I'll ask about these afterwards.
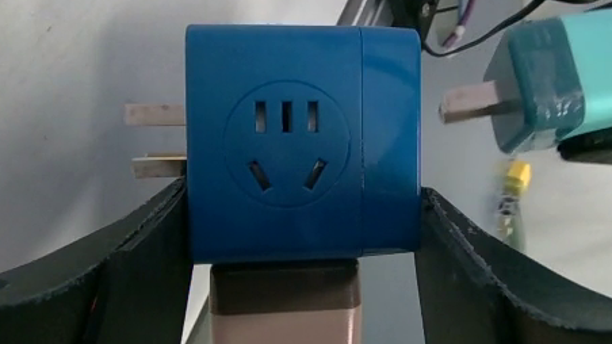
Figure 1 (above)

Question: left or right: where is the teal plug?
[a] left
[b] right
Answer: [b] right

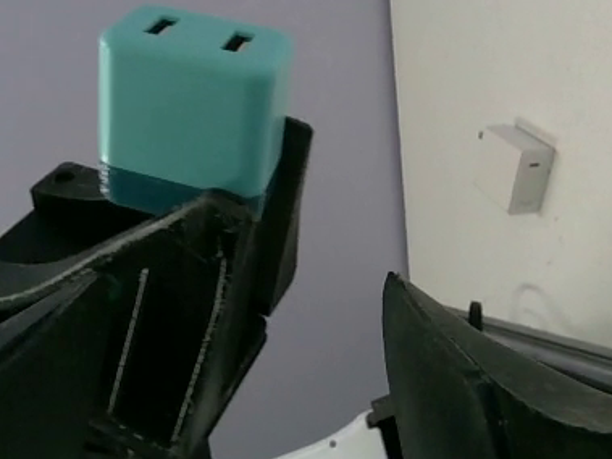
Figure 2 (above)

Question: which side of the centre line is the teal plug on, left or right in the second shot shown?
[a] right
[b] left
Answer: [b] left

